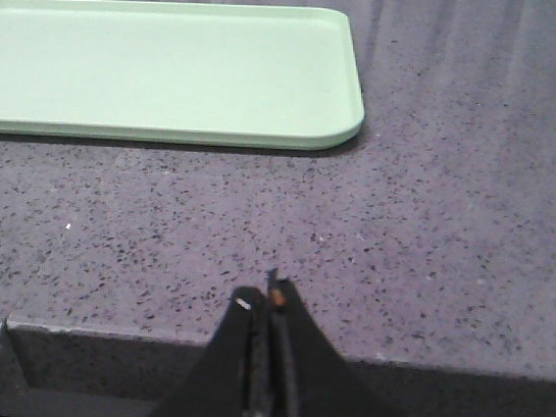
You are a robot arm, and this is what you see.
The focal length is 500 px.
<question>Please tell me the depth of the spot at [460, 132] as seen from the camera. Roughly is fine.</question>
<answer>about 31 centimeters</answer>
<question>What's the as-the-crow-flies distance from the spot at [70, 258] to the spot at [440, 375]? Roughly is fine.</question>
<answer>about 15 centimeters</answer>
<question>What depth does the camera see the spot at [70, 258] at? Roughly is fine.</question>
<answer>about 21 centimeters</answer>
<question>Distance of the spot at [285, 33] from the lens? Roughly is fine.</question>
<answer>about 45 centimeters</answer>
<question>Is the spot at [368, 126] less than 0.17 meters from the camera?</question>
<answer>no</answer>
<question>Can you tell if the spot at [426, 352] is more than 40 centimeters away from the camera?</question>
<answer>no</answer>
